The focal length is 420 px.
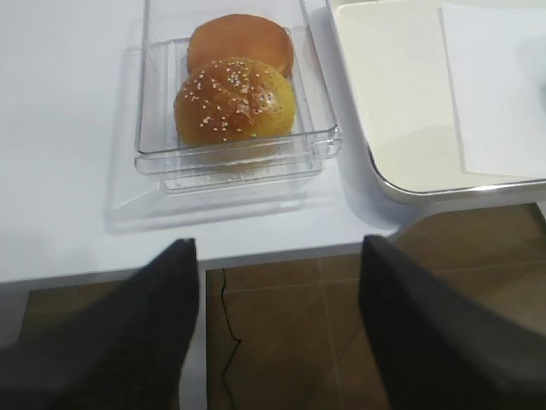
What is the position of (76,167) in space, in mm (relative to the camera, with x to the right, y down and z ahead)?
(-151, -13, 321)

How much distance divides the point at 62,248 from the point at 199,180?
0.102 meters

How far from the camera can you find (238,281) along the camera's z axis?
3.676ft

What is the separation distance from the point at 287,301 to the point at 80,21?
842 mm

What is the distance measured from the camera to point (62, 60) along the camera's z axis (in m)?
0.391

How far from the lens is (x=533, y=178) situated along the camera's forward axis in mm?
297

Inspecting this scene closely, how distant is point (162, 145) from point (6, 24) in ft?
0.812

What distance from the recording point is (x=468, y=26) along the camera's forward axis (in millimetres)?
391

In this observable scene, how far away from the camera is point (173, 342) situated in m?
0.099

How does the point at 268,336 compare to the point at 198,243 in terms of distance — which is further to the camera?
the point at 268,336

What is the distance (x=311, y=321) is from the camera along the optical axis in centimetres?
105.8

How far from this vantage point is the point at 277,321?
3.480 ft

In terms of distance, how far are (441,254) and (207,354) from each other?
67.0 centimetres

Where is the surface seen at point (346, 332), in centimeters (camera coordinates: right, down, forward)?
(18.0, 36.5, 104.1)

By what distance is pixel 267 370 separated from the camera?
3.292 ft

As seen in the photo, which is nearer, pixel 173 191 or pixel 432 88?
pixel 173 191

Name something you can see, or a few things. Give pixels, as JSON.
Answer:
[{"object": "bun bin", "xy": [153, 145]}]

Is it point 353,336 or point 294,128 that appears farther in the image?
point 353,336
